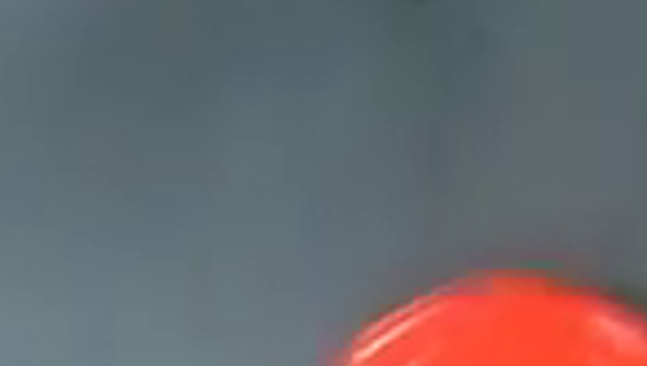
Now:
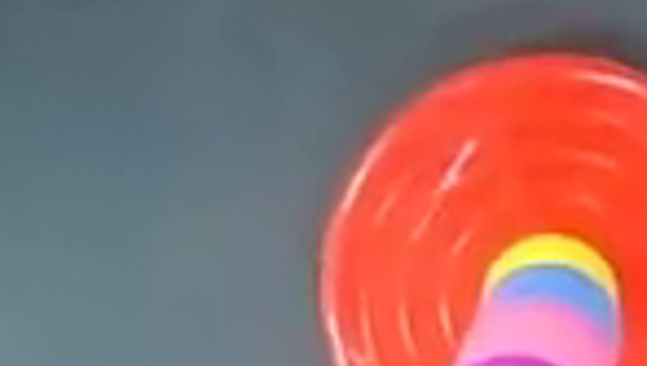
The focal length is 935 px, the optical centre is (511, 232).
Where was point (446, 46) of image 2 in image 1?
[491, 248]
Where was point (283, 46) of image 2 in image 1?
[346, 189]
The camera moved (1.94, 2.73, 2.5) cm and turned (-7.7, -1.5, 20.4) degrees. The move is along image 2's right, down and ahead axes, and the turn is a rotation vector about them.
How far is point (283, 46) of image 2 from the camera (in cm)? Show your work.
Match in image 1: (346, 189)
Lens distortion: too large to triangulate
Depth by eye ≈ 34.5 cm
